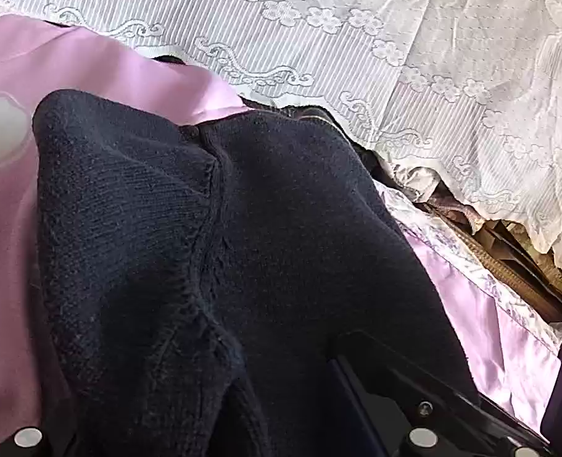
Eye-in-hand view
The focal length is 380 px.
**What's the range from the camera to the spot at pixel 260,303? Round it. Say it as you would aloud.**
Twelve centimetres

**Could you check which is nearer to the camera, the spot at pixel 374,123 or the spot at pixel 274,420?**
The spot at pixel 274,420

**Work out how far the dark navy knitted garment near 202,259 is from the camera's viewpoint. Round it. Say it as you would aloud.**
Twelve centimetres

**Now find how far the spot at pixel 520,453 is from the dark navy knitted garment near 202,259. Round it. Say it as you would aloud.**
Eleven centimetres

**Need the farther of the spot at pixel 467,243 and the spot at pixel 256,324 from the camera.**
The spot at pixel 467,243

**i need the depth for the spot at pixel 255,186
Round it. Say it as you would aloud.**
Fifteen centimetres

**how far apart the spot at pixel 274,420 and the spot at pixel 255,186
Round it. Say it as you would aloud.**
Nine centimetres

**Estimate the distance that separates the spot at pixel 256,324 and the spot at pixel 467,243. Round it. Say it as you would aloud.**
Sixty-five centimetres

